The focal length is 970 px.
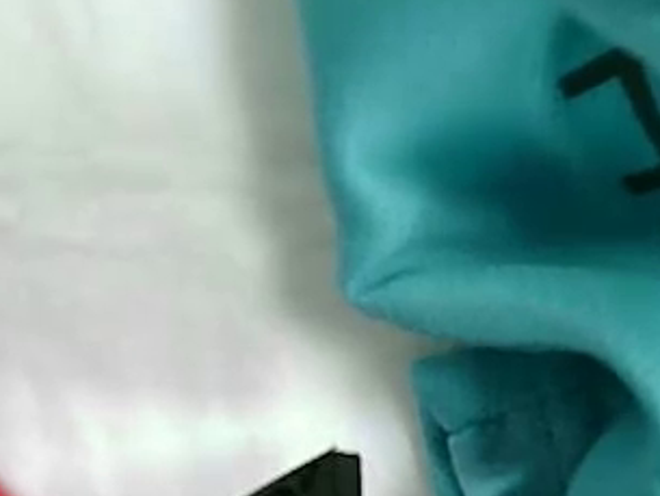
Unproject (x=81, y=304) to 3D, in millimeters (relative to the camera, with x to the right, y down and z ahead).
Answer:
(-33, 8, 135)

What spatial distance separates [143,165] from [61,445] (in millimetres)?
44

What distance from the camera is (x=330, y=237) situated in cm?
12.9

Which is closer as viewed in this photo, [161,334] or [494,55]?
[494,55]

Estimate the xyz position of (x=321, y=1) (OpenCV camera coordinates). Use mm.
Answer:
(-1, -27, 112)

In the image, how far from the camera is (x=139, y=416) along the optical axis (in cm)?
14.0

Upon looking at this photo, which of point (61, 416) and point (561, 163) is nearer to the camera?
point (561, 163)

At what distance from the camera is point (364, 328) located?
0.438 feet

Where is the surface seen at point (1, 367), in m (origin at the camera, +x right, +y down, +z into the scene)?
(-0.045, 0.017, 0.138)

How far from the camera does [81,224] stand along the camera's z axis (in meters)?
0.131

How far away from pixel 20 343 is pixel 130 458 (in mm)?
22

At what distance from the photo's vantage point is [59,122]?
4.99 inches

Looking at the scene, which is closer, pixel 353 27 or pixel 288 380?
pixel 353 27

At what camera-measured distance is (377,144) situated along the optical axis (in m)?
0.113

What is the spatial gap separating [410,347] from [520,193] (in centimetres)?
3.1

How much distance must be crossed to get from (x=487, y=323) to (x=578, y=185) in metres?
0.021

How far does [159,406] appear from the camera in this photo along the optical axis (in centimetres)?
13.9

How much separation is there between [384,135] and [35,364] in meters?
0.061

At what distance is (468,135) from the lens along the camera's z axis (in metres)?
0.112

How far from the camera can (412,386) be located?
0.128 m

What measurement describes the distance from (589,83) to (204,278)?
0.056 metres
